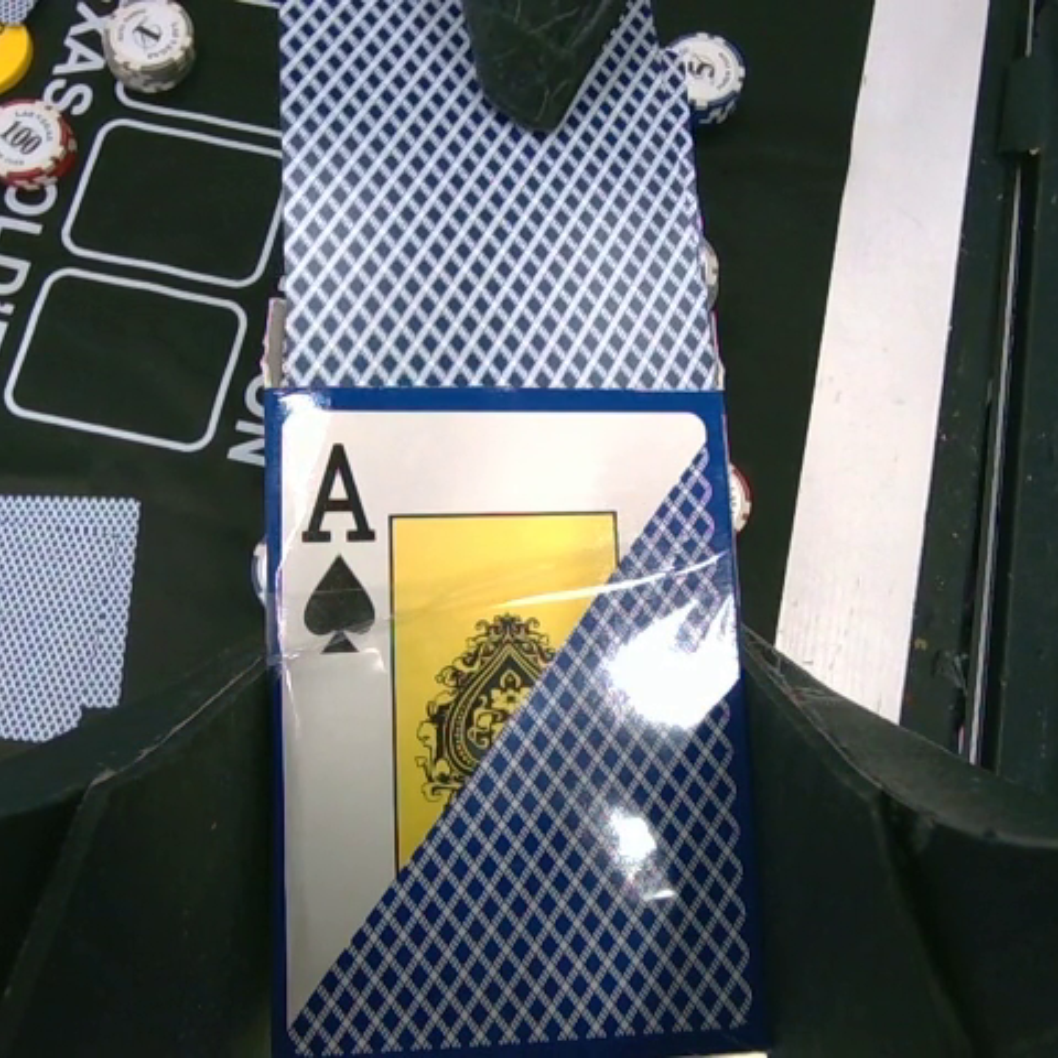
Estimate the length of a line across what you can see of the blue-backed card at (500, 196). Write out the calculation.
Real size ≈ 6.2 cm
Edges: (283, 196), (697, 196)
Size in pixels = 697 − 283 = 414 px
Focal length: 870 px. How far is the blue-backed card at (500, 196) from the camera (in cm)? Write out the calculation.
Depth = focal length × real size / size in pixels = 870 × 6.2 / 414 = 13.0 cm
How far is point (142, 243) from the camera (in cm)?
39.1
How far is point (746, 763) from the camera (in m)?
0.09
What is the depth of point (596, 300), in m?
0.13
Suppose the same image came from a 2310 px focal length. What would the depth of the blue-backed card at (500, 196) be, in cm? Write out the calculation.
Depth = focal length × real size / size in pixels = 2310 × 6.2 / 414 = 34.6 cm
